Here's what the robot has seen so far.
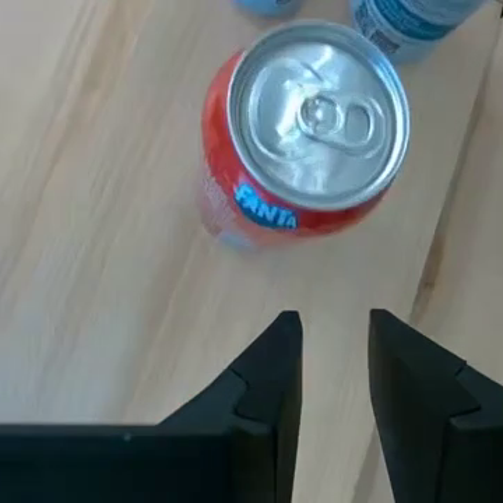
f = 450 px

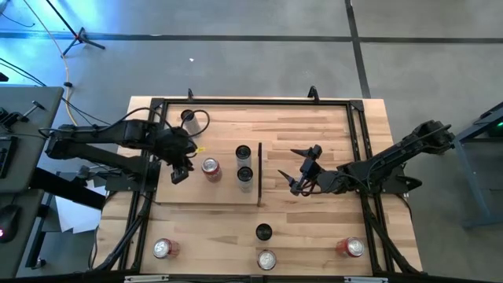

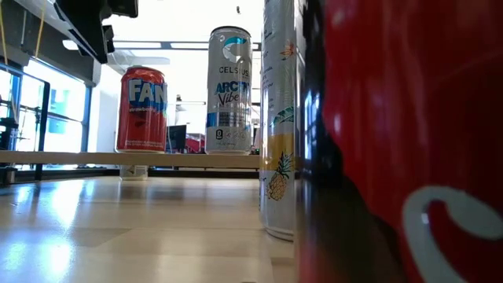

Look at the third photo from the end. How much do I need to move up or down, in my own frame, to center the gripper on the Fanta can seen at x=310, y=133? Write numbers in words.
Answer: forty-four millimetres up
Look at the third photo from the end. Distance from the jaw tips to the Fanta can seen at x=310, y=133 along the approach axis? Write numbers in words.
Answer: thirty-two millimetres
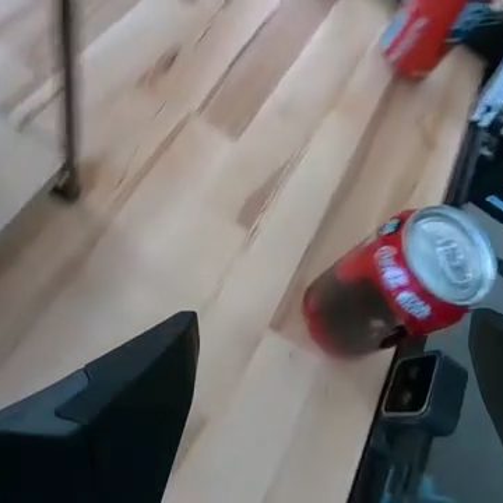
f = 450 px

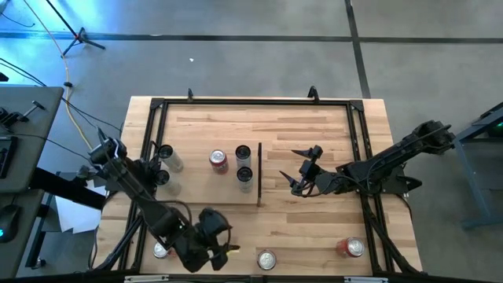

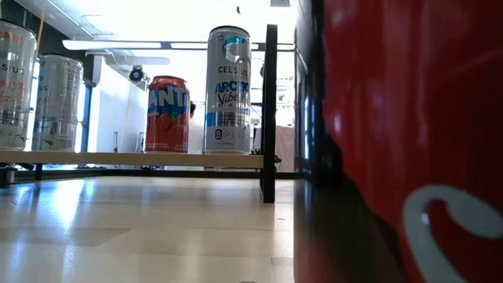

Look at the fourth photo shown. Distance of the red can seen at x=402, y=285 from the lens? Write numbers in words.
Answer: two hundred twenty-five millimetres
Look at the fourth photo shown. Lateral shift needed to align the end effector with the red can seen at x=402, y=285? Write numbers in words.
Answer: forty-four millimetres to the right
